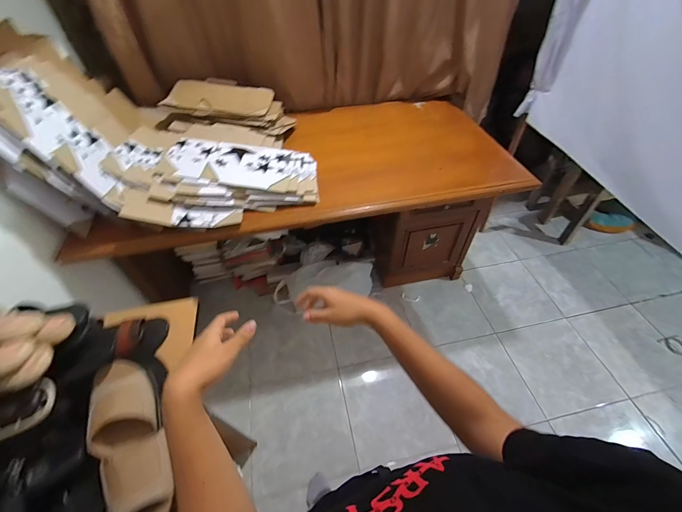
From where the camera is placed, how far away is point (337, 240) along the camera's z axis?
1.751 metres

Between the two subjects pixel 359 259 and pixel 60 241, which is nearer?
pixel 60 241

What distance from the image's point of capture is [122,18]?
1050 mm

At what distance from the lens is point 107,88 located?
1196mm

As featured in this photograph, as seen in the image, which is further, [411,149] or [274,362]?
[274,362]

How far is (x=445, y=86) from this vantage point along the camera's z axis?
1.383 meters

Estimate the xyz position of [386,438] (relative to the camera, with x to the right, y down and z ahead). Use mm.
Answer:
(180, 715, 1193)

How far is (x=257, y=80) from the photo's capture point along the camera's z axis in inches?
52.05

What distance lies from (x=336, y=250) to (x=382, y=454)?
101.3cm

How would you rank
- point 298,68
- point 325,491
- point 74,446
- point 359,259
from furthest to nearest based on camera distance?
1. point 359,259
2. point 298,68
3. point 325,491
4. point 74,446

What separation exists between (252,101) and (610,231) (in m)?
1.989

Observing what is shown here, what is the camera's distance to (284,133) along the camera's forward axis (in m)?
1.254

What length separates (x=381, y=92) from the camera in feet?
4.799

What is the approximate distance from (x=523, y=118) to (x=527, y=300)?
0.874m

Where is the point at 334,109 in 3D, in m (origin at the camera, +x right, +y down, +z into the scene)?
(-0.033, -0.693, 1.437)

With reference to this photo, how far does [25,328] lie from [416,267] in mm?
1379

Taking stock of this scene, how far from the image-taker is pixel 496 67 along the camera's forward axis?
4.388 ft

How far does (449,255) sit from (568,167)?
2.598 feet

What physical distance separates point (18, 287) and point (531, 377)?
1806mm

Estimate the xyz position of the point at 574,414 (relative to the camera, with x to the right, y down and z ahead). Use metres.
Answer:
(0.910, 0.615, 1.182)

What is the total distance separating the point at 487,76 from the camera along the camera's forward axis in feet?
4.451

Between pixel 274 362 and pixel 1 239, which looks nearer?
pixel 1 239

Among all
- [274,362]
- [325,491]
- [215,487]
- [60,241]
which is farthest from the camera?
[274,362]
